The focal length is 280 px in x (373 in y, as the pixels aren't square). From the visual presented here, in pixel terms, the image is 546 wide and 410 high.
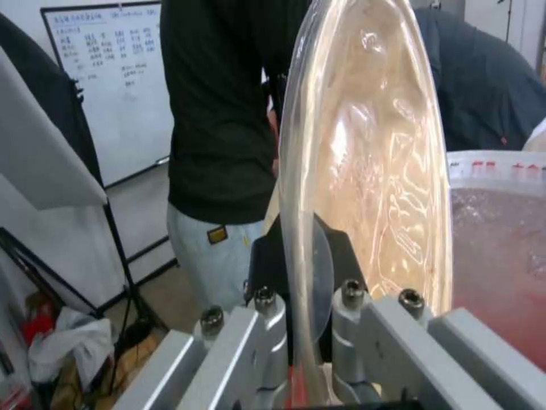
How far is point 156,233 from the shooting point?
2168 mm

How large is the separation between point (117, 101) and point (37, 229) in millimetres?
843

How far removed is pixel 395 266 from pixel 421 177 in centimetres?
4.6

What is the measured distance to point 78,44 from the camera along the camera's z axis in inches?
64.69

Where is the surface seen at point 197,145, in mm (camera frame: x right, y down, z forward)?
(-190, -113, 698)

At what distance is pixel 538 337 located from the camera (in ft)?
0.928

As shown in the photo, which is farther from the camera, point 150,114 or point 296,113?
point 150,114

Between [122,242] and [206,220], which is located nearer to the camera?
[206,220]

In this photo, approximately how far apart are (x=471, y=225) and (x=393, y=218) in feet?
0.616

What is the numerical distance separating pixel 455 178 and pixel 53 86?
1.379 meters

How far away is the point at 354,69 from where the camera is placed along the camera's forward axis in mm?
161

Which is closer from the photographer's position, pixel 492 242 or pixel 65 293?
pixel 492 242

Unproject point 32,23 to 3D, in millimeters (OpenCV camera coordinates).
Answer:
(-1359, -773, 1545)

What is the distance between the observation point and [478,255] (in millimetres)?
302

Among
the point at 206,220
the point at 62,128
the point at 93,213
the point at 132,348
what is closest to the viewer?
the point at 206,220

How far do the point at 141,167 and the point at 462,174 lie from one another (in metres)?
2.007

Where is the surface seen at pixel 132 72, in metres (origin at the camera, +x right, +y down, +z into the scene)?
(-0.925, -0.663, 1.817)

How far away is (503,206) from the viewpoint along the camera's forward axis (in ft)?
0.916

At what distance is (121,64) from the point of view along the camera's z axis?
1.775 meters

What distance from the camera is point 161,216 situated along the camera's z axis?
2191 millimetres

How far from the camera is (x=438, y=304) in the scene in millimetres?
158

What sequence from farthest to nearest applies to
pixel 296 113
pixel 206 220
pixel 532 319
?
pixel 206 220
pixel 532 319
pixel 296 113

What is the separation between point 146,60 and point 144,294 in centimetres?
131.3
